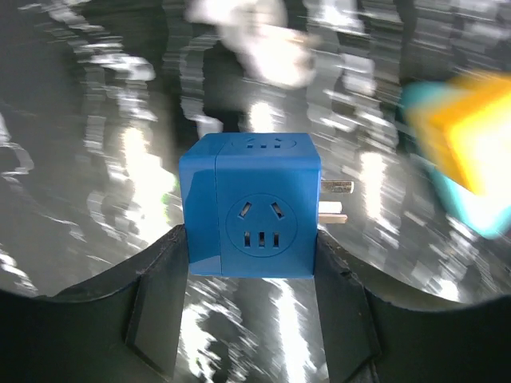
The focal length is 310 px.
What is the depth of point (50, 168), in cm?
22.5
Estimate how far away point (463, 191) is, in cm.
27.7
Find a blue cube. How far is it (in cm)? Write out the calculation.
Location: (251, 185)
Edge pixels: (183, 205), (318, 205)
Apparent size = 318 - 183 = 135 px
Physical size ≈ 5.7 cm
Distance = focal length · physical size / apparent size = 310 · 5.7 / 135 = 13.1 cm
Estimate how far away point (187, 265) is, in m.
0.13
